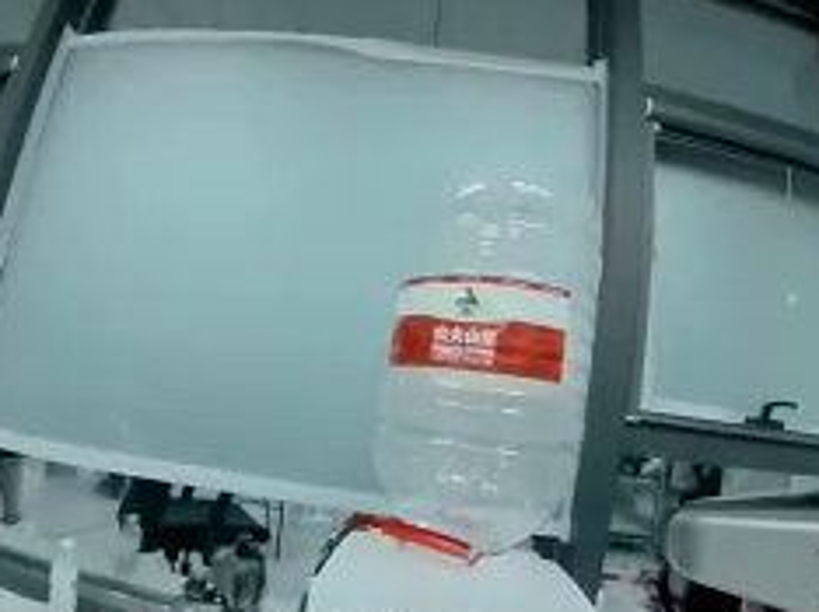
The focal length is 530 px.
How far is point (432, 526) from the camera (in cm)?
54.3
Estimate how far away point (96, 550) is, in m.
1.327
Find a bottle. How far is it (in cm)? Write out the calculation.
Location: (477, 442)
Edge pixels: (464, 538), (515, 182)
Apparent size = √((515 - 464)² + (538 - 182)²) = 360 px
Real size ≈ 37.9 cm
Depth = focal length × real size / apparent size = 530 × 37.9 / 360 = 55.8 cm
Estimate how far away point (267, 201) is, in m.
1.264
